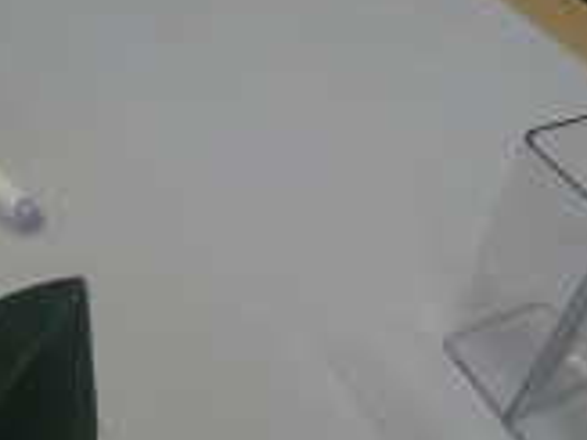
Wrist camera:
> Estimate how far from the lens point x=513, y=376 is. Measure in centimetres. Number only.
27.7
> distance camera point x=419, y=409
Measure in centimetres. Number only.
28.8
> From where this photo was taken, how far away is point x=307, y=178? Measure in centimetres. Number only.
37.7
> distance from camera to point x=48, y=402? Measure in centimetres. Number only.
7.4
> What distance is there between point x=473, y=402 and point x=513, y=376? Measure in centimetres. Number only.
2.4
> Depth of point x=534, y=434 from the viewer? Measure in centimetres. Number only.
27.7
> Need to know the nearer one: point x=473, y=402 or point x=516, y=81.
point x=473, y=402
